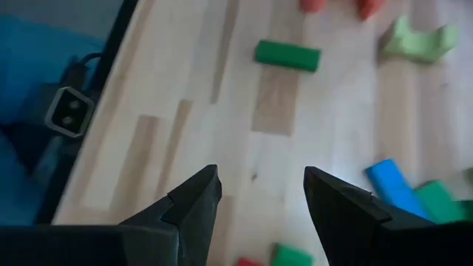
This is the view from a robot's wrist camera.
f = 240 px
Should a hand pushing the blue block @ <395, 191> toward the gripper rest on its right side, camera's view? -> yes
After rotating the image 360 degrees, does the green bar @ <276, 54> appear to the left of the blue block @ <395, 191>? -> yes
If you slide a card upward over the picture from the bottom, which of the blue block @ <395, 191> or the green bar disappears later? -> the green bar
